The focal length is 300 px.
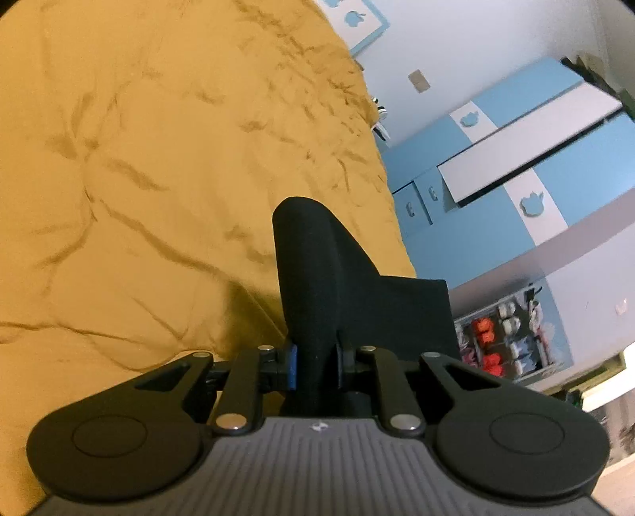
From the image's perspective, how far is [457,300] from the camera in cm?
150.9

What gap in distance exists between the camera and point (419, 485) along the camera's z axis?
4.2 centimetres

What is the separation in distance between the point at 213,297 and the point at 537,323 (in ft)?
5.41

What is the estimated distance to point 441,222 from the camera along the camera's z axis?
5.099ft

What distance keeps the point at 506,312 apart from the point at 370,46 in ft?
5.62

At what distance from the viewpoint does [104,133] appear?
0.622 ft

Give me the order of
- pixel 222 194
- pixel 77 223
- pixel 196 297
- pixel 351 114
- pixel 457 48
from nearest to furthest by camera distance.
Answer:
pixel 77 223, pixel 196 297, pixel 222 194, pixel 351 114, pixel 457 48

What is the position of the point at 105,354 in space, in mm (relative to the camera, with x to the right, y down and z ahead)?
(-123, 52, 132)

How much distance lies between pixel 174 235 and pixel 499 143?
5.995 ft

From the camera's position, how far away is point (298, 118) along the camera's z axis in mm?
508

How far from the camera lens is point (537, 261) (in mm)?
1248

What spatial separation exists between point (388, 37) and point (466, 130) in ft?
2.56

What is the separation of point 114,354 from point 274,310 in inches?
5.76

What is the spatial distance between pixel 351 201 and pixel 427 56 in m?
1.62

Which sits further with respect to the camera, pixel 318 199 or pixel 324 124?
pixel 324 124

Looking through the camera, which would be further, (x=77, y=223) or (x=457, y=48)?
(x=457, y=48)

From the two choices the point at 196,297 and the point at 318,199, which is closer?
the point at 196,297

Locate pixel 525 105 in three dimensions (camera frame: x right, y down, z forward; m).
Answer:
(1.322, -1.016, 1.319)

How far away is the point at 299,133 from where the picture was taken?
47.9cm

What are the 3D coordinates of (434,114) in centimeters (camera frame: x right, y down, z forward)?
(84.5, -108.6, 181.3)

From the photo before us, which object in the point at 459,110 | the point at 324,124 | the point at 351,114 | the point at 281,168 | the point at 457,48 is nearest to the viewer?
the point at 281,168

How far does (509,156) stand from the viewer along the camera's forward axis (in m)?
1.32

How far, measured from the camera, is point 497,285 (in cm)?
141.8
